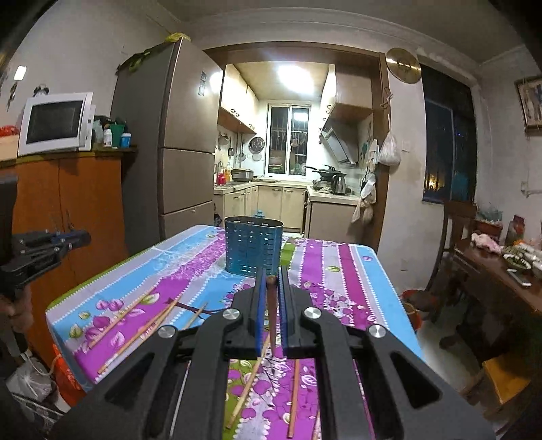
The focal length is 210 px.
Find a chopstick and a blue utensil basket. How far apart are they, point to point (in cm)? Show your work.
Chopstick: pixel (245, 391), depth ≈ 21.3 cm
Blue utensil basket: pixel (253, 239), depth ≈ 50.8 cm
Gap in the image plane ≈ 19.2 cm
Depth gap = 50.8 − 21.3 = 29.5 cm
Total distance = √(gap in the image plane² + depth gap²) = √(19.2² + 29.5²) = 35.2 cm
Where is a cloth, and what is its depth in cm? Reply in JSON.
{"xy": [345, 278], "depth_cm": 54.1}
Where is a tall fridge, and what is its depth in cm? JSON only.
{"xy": [166, 101], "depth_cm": 86.0}
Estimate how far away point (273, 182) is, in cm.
334.3
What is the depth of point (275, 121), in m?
3.583
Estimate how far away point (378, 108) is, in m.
1.392
